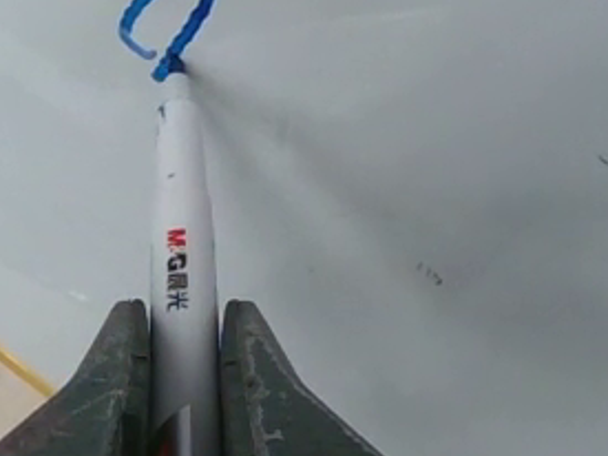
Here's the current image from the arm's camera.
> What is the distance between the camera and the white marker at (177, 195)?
approx. 5.9 in
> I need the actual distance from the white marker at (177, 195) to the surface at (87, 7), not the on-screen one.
approx. 2.1 in
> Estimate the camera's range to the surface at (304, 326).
approx. 8.3 in
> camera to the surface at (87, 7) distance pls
approx. 7.1 in
